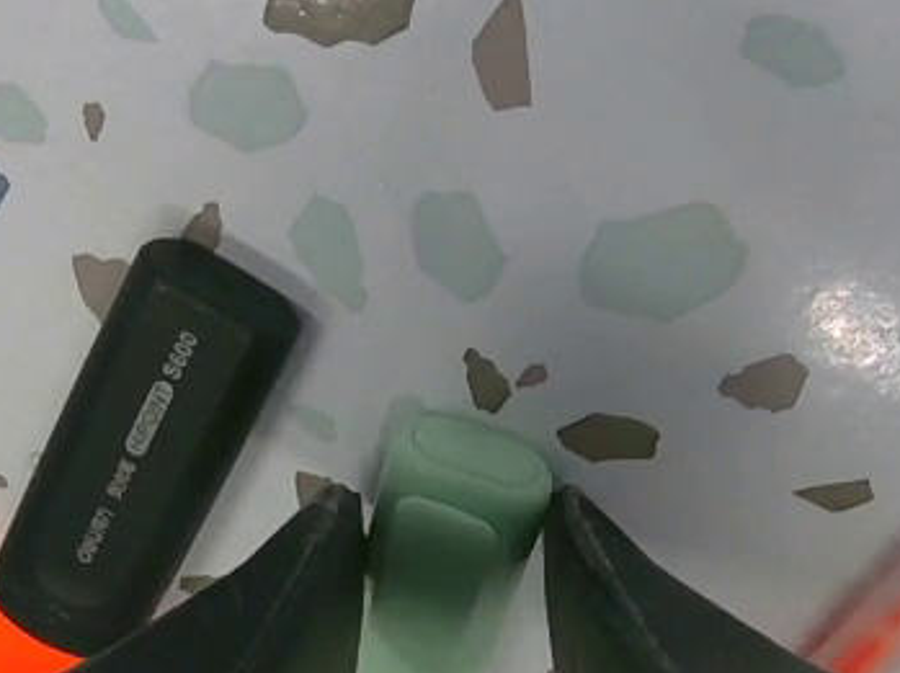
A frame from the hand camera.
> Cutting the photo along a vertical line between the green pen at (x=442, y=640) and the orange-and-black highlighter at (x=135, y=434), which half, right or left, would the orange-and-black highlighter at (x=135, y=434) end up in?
Left.
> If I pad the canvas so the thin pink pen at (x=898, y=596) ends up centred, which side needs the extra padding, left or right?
Right.
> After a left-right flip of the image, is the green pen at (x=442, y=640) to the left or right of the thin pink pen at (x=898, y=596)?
Right.
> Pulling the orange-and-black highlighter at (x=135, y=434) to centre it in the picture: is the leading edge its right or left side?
Right.
